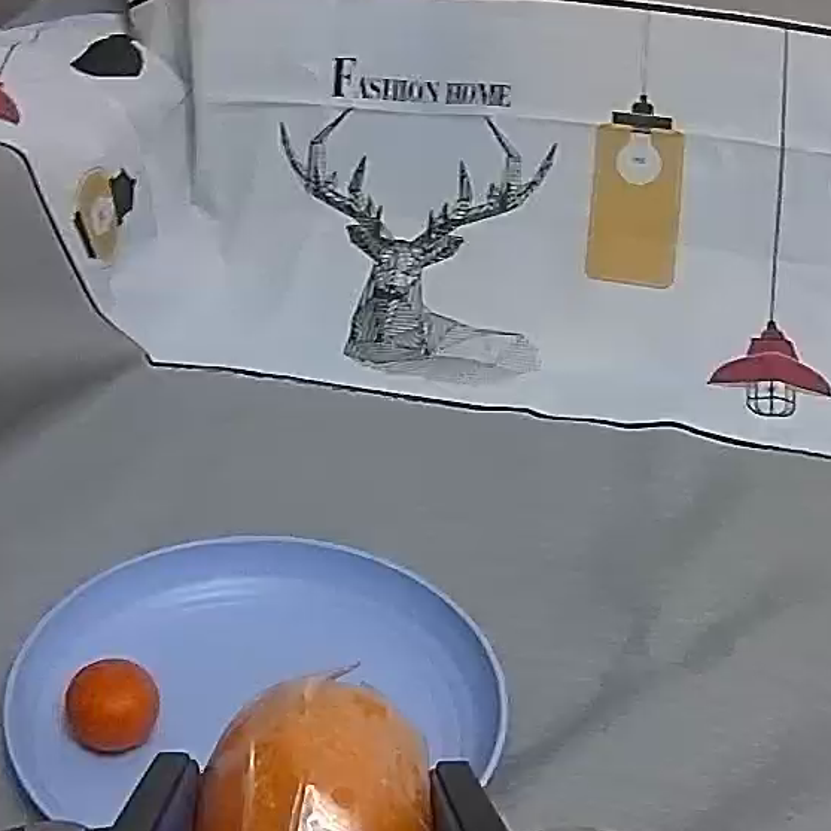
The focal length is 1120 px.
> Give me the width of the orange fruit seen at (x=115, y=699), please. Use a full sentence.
The span of the orange fruit seen at (x=115, y=699) from edge to edge is 0.038 metres.
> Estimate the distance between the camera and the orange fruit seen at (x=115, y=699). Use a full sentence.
The z-distance from the camera to the orange fruit seen at (x=115, y=699) is 0.437 metres.
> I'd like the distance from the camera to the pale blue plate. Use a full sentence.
Looking through the camera, the pale blue plate is about 0.510 metres away.
